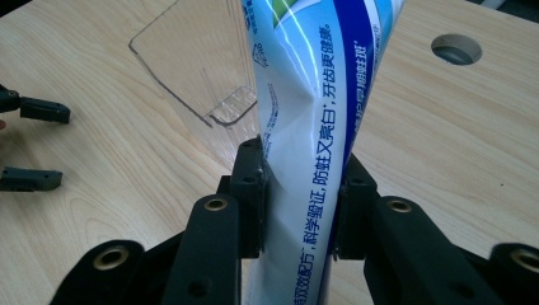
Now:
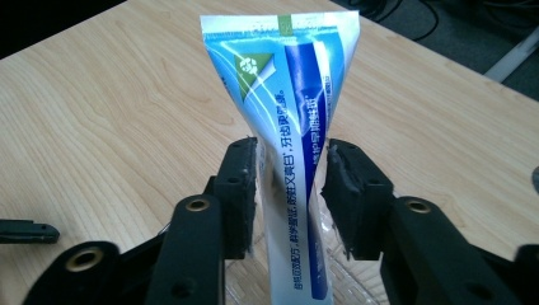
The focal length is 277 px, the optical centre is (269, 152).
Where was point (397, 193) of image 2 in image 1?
hidden
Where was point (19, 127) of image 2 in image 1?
[30, 57]
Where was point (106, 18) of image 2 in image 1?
out of view
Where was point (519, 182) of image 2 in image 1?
[422, 47]
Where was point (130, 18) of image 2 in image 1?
out of view
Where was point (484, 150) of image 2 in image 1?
[399, 30]
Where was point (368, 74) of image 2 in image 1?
out of view
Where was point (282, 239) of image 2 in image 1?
moved
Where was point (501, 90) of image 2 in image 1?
out of view
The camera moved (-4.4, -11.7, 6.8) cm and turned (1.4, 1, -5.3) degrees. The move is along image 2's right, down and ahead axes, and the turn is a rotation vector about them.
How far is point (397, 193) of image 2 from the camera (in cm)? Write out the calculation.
In image 1: hidden, so can't triangulate
Estimated depth ≈ 23.5 cm
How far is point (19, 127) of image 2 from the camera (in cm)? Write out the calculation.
In image 1: (30, 57)
Lens distortion: small
With the camera's turn undone = (30, 57) rotated by (-1.4, -1, 5.3) degrees = (33, 41)
Parallax in y = 41 − 127 = -86 px
Pixels from centre = 41 − 152 = -111 px
Depth = (focal length × move down − pixels from centre × move ahead) / parallax = (277 × (-11.7) − (-111) × 6.8) / (-86) = (-3240.9 − (-754.8)) / (-86) = -2486.1 / (-86) = 28.9 cm
